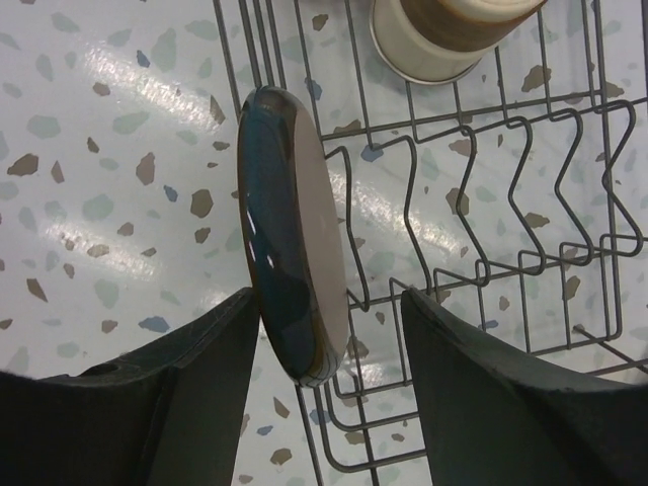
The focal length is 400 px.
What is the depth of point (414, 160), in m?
0.275
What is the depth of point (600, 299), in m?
0.305
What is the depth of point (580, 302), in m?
0.303
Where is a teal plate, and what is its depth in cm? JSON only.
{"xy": [289, 243], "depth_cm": 13.0}
